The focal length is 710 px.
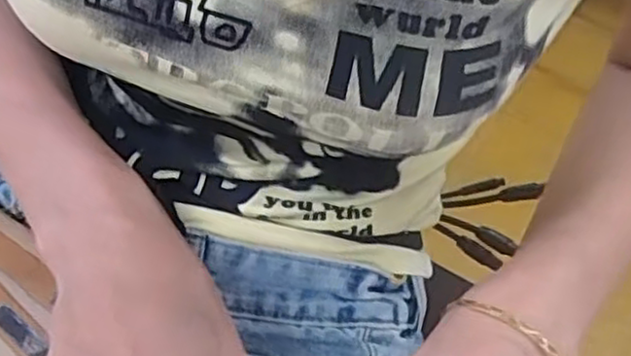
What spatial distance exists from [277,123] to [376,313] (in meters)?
0.161

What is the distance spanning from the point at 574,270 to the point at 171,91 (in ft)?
0.555

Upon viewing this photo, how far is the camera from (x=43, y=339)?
307mm

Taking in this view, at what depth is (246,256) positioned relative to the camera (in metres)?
0.378

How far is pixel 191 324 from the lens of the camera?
238 mm

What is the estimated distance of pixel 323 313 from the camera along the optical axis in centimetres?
39.4

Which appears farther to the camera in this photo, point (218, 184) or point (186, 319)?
point (218, 184)

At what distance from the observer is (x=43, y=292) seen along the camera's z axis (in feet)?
1.054

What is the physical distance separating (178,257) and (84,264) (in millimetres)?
35

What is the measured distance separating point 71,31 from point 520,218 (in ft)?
1.082

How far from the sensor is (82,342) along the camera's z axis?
234 mm

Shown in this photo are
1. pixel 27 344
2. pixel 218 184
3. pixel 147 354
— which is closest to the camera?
pixel 147 354

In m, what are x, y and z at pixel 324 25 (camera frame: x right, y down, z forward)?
(0.002, -0.050, 0.246)

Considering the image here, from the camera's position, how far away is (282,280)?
1.263 ft

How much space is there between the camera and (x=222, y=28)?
9.86 inches

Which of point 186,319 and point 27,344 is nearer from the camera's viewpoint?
point 186,319

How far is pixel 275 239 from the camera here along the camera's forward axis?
37.7 centimetres

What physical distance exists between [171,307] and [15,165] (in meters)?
0.109

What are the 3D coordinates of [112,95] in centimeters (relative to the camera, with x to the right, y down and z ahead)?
(-10.4, -4.1, 35.9)

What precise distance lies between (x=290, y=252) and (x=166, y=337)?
15.7cm

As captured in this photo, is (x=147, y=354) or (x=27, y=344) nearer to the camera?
(x=147, y=354)

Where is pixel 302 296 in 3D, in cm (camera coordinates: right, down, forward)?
(-0.8, 6.5, 39.1)

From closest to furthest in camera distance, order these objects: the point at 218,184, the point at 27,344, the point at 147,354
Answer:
the point at 147,354
the point at 27,344
the point at 218,184
